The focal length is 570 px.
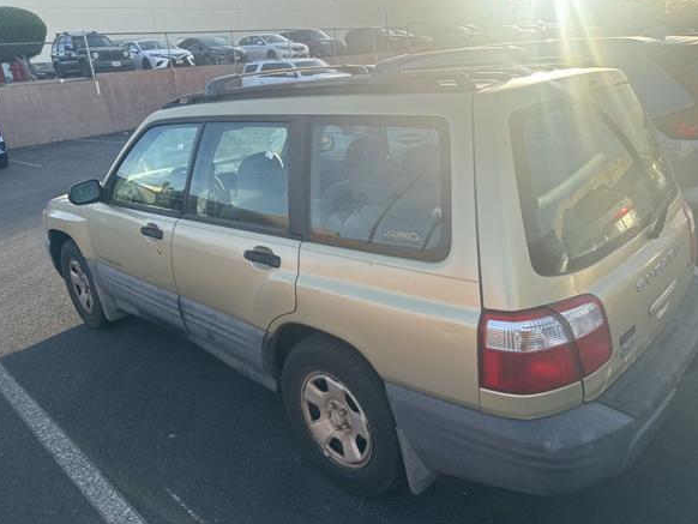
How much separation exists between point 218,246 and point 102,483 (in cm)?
130

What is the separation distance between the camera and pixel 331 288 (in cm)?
229

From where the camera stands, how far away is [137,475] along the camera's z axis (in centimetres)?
287

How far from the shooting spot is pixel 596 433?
1892mm

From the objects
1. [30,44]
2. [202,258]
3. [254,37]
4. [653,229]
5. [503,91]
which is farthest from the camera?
[254,37]

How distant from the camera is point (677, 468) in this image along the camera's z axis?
2599 mm

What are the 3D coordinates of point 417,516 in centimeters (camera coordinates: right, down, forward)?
(30, 110, 247)

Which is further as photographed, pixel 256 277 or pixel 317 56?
pixel 317 56

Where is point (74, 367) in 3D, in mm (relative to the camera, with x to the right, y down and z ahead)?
(-1894, 729, 3972)

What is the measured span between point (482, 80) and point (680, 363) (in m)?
1.40

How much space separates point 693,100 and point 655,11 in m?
38.7

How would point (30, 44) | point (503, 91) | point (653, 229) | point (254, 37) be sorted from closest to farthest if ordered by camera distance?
point (503, 91) → point (653, 229) → point (30, 44) → point (254, 37)

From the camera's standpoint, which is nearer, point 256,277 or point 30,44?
point 256,277

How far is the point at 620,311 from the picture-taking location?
2.05m

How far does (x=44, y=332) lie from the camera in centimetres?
457

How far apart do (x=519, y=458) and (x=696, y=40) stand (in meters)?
4.23

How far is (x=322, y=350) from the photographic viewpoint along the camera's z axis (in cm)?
243

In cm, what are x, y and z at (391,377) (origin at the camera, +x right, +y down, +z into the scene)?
(16, 44, 219)

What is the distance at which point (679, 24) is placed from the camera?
1112 inches

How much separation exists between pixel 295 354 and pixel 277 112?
1.11m

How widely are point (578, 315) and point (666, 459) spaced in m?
1.28

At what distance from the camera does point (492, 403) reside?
1939 millimetres
